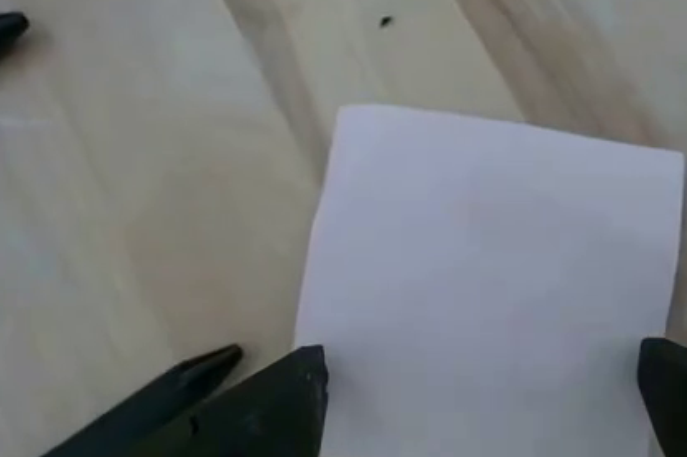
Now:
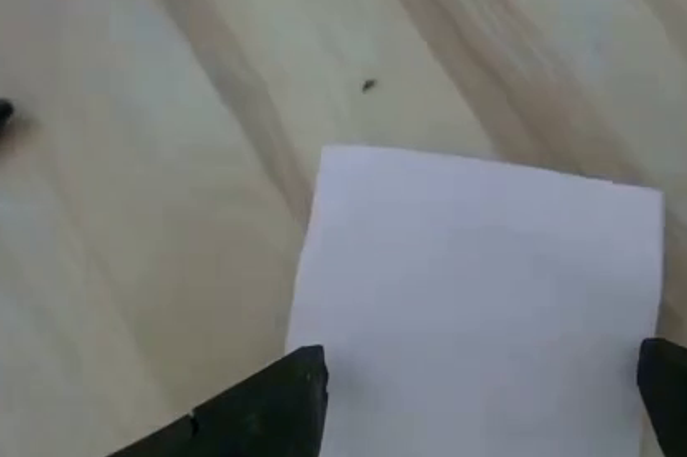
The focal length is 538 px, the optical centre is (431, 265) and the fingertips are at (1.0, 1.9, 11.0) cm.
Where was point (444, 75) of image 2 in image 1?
[464, 17]
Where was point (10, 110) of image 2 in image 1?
[26, 24]
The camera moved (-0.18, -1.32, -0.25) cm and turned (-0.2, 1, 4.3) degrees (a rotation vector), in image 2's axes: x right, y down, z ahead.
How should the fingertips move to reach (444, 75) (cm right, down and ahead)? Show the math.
In image 1: (464, 17)
Lens distortion: small
Corrected for the turn = (464, 17) rotated by (0.2, -1, -4.3) degrees = (436, 13)
Shift in y = 13 − 75 = -62 px
Pixels from centre = 13 − 265 = -252 px
Depth = (focal length × move down − pixels from centre × move ahead) / shift = (538 × (-1.32) − (-252) × (-0.25)) / (-62) = (-710.16 − 63) / (-62) = -773.16 / (-62) = 12.5 cm
Right of the camera = (x − centre x) × depth / focal length = (444 − 431) × 12.5 / 538 = 0.3 cm
Down from the camera = (y − centre y) × depth / focal length = (75 − 265) × 12.5 / 538 = -4.4 cm
From the fingertips = (right, down, depth) − fingertips = (0.3, -4.4, 12.5) − (1.0, 1.9, 11.0) = (-0.7, -6.3, 1.5) cm
Between the fingers? no
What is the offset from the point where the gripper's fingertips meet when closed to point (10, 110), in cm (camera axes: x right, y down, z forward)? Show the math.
In image 1: (26, 24)
Lens distortion: small
Corrected for the turn = (26, 24) rotated by (0.2, -1, -4.3) degrees = (-7, 50)
Shift in y = 50 − 110 = -60 px
Pixels from centre = 50 − 265 = -215 px
Depth = (focal length × move down − pixels from centre × move ahead) / shift = (538 × (-1.32) − (-215) × (-0.25)) / (-60) = (-710.16 − 53.75) / (-60) = -763.91 / (-60) = 12.7 cm
Right of the camera ≈ -10.1 cm
Down from the camera ≈ -3.7 cm
From the fingertips = (right, down, depth) − fingertips = (-10.1, -3.7, 12.7) − (1.0, 1.9, 11.0) = (-11.1, -5.6, 1.7) cm
Between the fingers? no
